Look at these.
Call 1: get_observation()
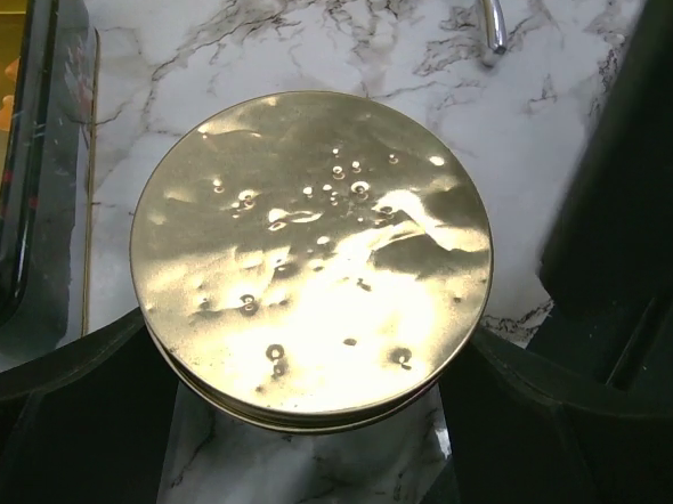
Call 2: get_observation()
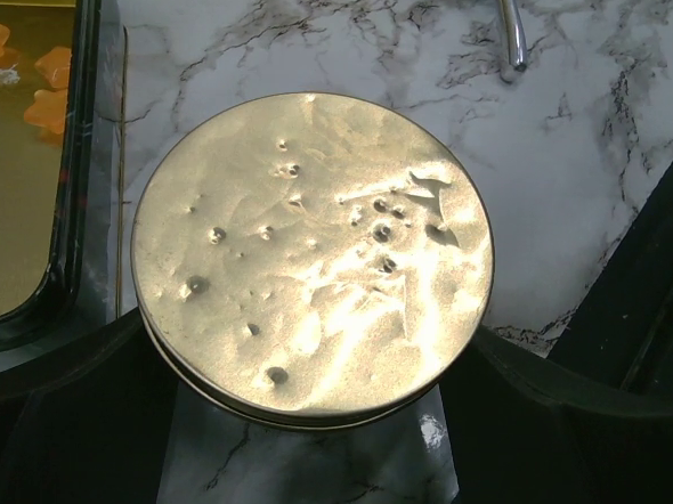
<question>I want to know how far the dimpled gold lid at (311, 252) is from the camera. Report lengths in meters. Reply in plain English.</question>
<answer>The camera is separated from the dimpled gold lid at (311, 252) by 0.098 meters.</answer>
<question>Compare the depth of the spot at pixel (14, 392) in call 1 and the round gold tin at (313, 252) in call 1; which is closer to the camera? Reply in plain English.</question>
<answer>Of the round gold tin at (313, 252) in call 1 and the spot at pixel (14, 392) in call 1, the one nearer the lens is the spot at pixel (14, 392) in call 1.</answer>
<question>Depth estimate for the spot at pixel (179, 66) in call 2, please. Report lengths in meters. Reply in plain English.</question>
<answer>In camera coordinates, the spot at pixel (179, 66) in call 2 has a depth of 0.206 meters.</answer>
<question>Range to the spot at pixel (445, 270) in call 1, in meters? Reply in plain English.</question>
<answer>Relative to the camera, the spot at pixel (445, 270) in call 1 sits at a depth of 0.099 meters.</answer>
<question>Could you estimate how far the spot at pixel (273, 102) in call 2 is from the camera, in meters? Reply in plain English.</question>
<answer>Looking through the camera, the spot at pixel (273, 102) in call 2 is about 0.116 meters away.</answer>
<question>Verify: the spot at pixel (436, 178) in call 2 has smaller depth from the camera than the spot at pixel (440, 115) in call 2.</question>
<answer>Yes</answer>
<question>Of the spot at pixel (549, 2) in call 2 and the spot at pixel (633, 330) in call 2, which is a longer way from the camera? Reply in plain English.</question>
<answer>Of the spot at pixel (549, 2) in call 2 and the spot at pixel (633, 330) in call 2, the one sitting further away is the spot at pixel (549, 2) in call 2.</answer>
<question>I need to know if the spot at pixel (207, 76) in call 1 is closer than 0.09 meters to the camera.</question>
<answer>No</answer>
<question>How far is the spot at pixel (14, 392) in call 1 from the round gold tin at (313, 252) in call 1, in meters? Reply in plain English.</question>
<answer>Taking depth into account, the spot at pixel (14, 392) in call 1 and the round gold tin at (313, 252) in call 1 are 0.060 meters apart.</answer>
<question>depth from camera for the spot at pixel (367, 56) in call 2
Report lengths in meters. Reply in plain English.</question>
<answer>In camera coordinates, the spot at pixel (367, 56) in call 2 has a depth of 0.231 meters.</answer>
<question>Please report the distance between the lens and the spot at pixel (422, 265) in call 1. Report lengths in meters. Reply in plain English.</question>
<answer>Looking through the camera, the spot at pixel (422, 265) in call 1 is about 0.099 meters away.</answer>
